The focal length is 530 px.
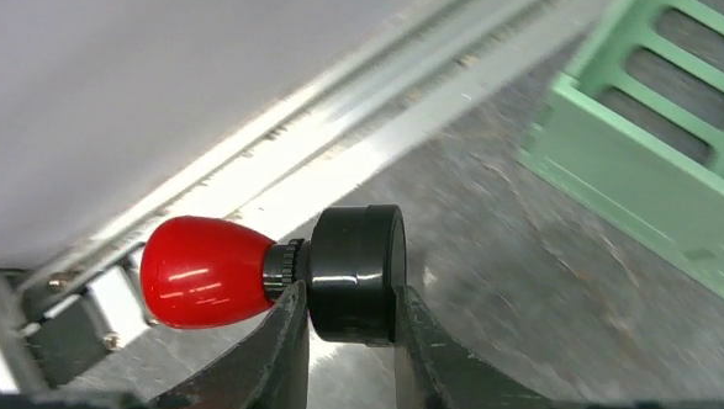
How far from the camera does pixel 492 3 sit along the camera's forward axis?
30.8cm

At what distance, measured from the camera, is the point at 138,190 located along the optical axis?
1.069 ft

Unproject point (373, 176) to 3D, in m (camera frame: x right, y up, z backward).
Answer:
(0.005, 0.014, -0.267)

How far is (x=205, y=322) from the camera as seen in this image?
159 mm

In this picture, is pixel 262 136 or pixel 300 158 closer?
pixel 300 158

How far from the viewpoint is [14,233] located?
11.40 inches

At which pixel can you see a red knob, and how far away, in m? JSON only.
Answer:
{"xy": [342, 261], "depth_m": 0.142}

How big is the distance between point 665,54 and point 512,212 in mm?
101

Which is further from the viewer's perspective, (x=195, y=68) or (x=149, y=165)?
(x=149, y=165)

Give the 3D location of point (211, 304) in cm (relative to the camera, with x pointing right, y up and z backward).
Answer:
(-4.4, -2.9, -15.4)

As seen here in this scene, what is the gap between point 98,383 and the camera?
0.883ft

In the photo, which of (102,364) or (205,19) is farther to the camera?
(102,364)

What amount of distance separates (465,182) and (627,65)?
0.092 m

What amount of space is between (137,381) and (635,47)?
292 millimetres

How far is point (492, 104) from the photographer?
0.863ft

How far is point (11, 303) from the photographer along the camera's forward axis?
0.303 meters

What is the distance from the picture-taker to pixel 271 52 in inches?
11.15

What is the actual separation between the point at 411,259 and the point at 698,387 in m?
0.138
